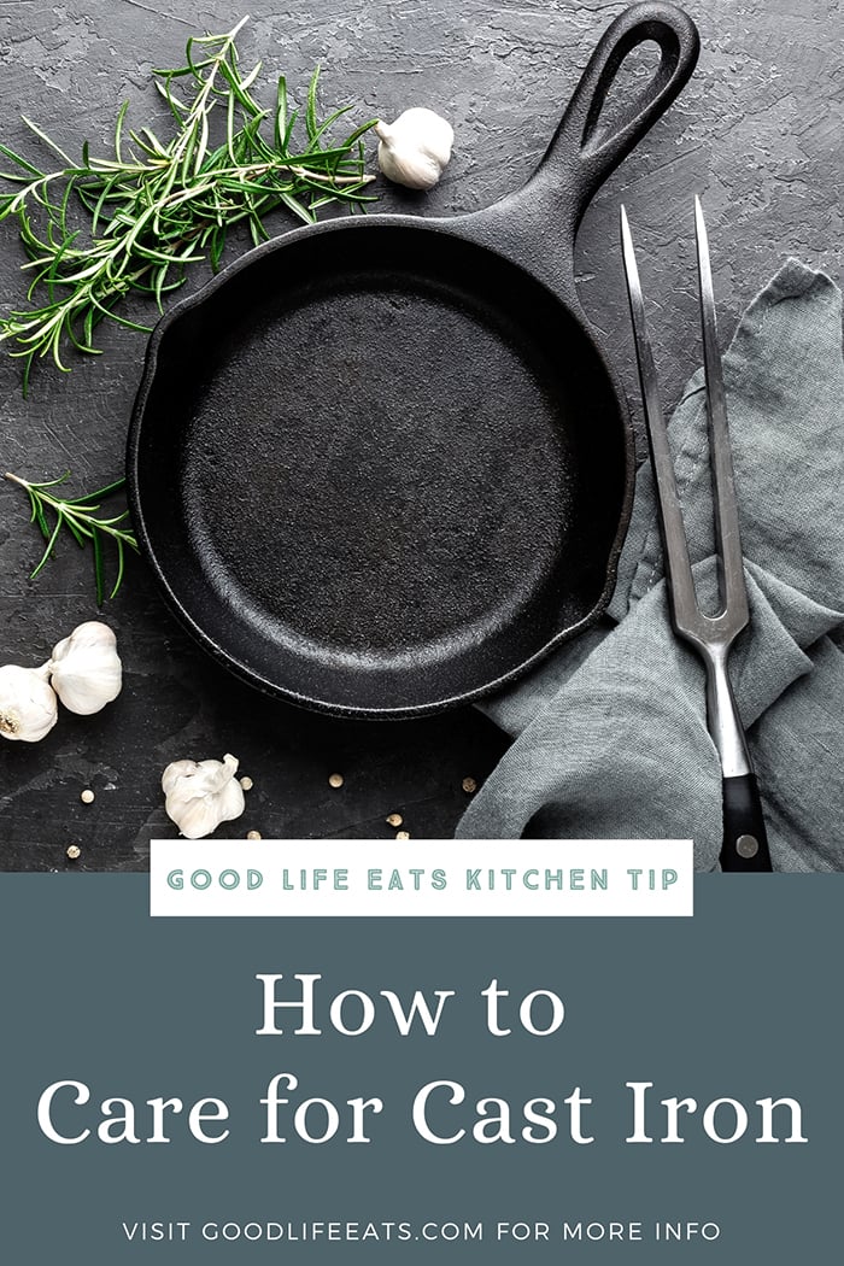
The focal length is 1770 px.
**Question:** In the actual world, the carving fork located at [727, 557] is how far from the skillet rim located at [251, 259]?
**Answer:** 10.4 in

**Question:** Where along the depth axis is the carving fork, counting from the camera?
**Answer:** 33.2 in

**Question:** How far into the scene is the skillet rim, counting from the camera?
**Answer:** 32.6 in

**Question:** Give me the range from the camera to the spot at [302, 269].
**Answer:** 34.7 in

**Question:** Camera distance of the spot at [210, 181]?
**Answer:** 33.6 in

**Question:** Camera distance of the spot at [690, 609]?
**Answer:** 33.2 in

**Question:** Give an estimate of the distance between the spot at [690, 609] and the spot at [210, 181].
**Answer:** 12.2 in

